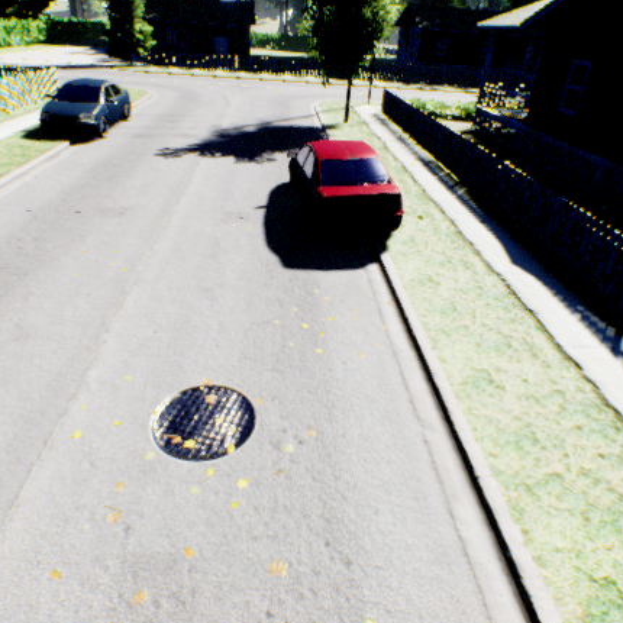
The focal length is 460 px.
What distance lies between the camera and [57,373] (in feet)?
19.1

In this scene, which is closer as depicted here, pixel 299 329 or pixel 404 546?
pixel 404 546

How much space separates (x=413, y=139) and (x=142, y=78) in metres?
21.4

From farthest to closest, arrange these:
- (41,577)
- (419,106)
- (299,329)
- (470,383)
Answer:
(419,106)
(299,329)
(470,383)
(41,577)

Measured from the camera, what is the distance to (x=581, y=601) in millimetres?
3895

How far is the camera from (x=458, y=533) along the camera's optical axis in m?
4.44

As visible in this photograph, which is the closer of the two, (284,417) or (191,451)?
(191,451)

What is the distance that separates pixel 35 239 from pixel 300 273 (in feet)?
17.0

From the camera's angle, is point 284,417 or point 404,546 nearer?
point 404,546

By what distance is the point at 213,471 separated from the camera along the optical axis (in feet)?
15.7

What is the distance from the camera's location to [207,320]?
6.98 meters

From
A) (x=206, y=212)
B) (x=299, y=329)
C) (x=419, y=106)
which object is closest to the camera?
(x=299, y=329)

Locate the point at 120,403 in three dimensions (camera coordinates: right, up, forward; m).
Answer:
(-2.20, -1.04, 5.48)

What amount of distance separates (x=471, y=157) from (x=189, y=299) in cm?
970

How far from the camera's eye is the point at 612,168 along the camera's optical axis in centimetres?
1309

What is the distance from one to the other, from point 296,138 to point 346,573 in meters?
16.5

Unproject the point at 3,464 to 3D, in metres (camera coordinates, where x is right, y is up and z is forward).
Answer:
(-3.02, -1.48, 4.71)

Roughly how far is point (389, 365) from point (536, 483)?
2.22 metres

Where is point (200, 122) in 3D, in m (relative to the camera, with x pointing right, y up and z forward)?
(-4.74, 8.15, 19.25)

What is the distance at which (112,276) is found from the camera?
7.91 metres

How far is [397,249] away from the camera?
9.32m

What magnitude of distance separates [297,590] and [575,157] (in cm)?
1566

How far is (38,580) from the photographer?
3.86 meters
